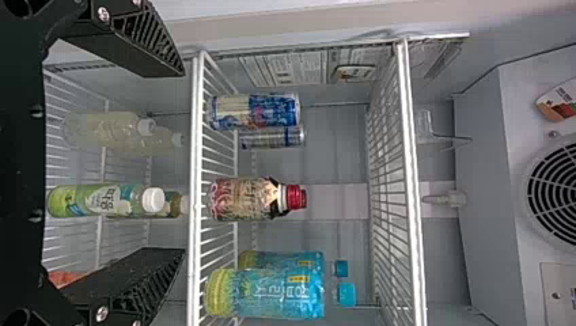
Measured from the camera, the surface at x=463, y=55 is 47.0 centimeters away.
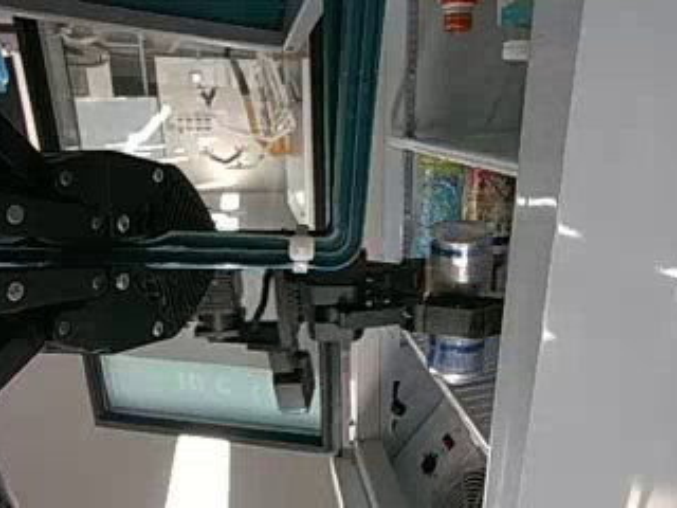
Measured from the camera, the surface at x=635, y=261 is 24.6 centimeters away.
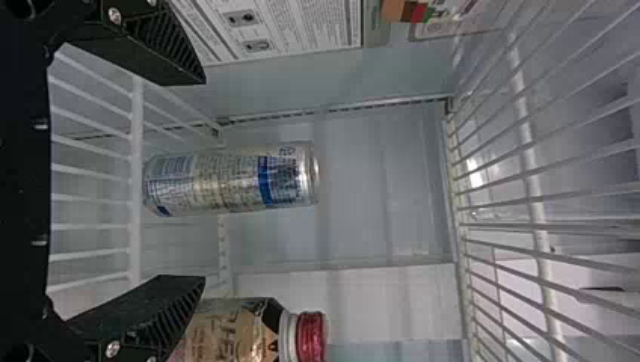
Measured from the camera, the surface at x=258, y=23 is 22.3 centimeters away.
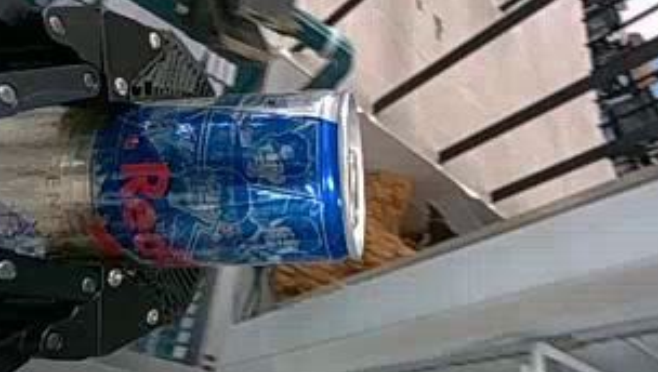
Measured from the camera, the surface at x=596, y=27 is 420.6 centimeters away.
